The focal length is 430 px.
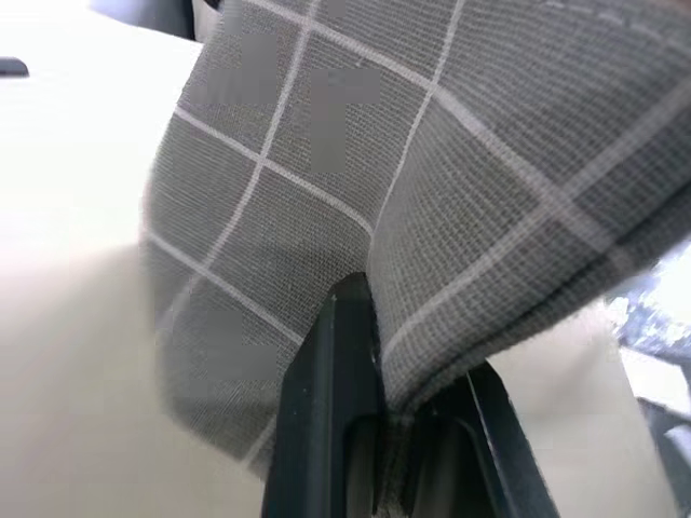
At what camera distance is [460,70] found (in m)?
0.07

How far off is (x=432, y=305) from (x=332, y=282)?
0.131 ft

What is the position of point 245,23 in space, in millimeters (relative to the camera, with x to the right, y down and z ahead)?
(-23, -57, 101)

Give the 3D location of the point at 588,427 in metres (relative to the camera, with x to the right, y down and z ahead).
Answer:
(0.100, 0.069, 0.172)

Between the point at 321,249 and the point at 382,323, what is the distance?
3.5 centimetres

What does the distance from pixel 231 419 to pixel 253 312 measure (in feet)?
0.08

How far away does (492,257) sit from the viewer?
0.184 feet

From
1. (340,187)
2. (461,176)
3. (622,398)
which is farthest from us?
(622,398)

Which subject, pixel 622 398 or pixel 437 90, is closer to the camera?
pixel 437 90

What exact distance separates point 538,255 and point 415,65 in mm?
47

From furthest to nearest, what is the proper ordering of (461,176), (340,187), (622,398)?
(622,398), (340,187), (461,176)

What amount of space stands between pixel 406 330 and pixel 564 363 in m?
0.17

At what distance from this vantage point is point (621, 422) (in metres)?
0.18

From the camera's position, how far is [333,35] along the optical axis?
0.09m

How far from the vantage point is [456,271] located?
2.32 inches

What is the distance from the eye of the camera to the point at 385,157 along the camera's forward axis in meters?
0.09

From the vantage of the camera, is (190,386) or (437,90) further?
(190,386)

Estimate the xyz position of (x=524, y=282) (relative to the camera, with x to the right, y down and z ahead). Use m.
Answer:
(0.023, 0.003, 0.054)

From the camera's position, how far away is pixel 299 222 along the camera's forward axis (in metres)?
0.10

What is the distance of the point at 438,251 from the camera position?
6.1cm

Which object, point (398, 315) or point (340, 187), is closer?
point (398, 315)

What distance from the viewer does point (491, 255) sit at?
56 millimetres

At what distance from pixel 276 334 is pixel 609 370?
7.18 inches
